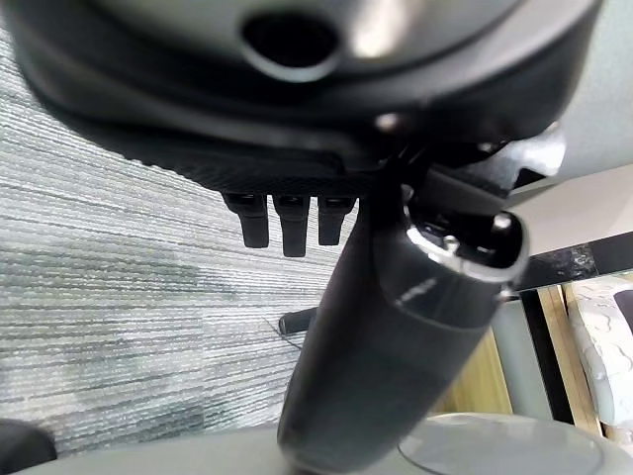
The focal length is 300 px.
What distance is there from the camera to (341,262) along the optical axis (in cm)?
6.5

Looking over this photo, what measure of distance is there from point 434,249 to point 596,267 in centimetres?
21.2

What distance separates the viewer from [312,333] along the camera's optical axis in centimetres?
6.9

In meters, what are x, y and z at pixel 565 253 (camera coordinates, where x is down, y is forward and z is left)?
(0.003, 0.207, -0.162)

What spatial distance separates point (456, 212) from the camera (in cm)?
6.2

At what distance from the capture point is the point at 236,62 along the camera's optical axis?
0.139 ft

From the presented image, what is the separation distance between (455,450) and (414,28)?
0.109 metres

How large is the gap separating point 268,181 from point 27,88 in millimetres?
261

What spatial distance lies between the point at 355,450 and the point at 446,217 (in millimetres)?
58

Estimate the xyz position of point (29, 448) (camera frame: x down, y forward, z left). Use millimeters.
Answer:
(106, 154, 160)

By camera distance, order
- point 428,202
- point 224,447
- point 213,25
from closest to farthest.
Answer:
point 213,25 → point 428,202 → point 224,447

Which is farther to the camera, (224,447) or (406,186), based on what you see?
(224,447)

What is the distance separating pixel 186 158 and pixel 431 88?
45 mm

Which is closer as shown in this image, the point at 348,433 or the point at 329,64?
the point at 329,64

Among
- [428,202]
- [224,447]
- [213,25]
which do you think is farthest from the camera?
[224,447]

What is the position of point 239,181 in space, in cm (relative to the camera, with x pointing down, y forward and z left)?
(-1.6, 7.3, 2.2)

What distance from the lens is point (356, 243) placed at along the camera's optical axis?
0.061 m

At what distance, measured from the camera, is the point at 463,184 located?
59 millimetres

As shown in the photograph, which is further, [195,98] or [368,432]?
[368,432]

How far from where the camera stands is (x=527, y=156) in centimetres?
6.0

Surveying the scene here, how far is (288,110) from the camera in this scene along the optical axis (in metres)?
0.048

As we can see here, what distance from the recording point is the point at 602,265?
19.5 cm

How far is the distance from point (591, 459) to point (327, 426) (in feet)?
0.190
